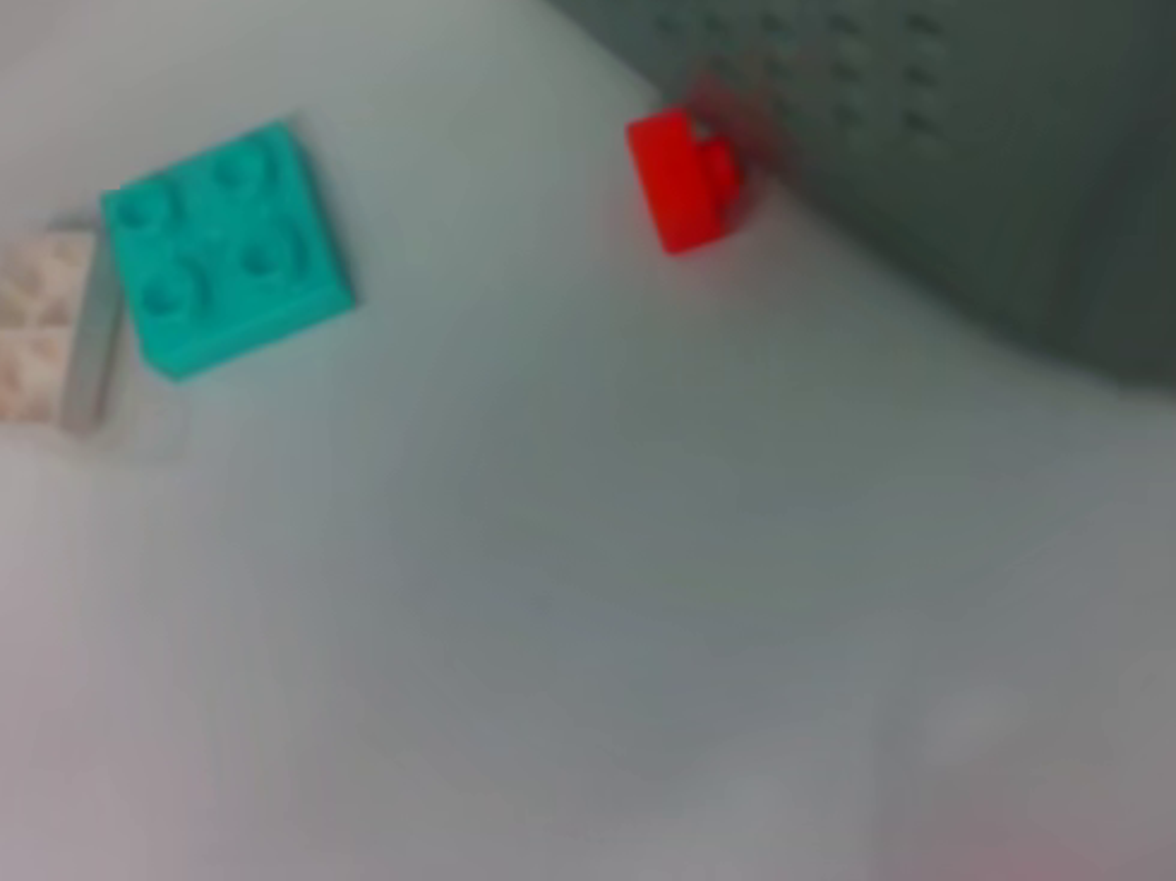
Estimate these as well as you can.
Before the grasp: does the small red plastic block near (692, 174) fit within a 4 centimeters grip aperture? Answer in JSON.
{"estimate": true}
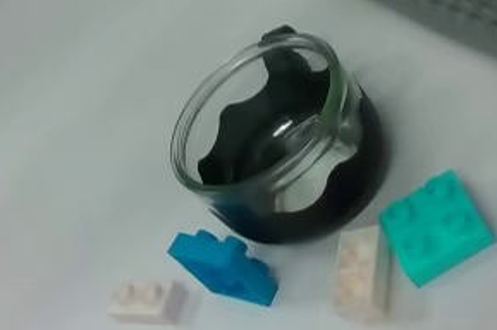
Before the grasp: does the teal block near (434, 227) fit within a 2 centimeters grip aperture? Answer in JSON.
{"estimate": false}
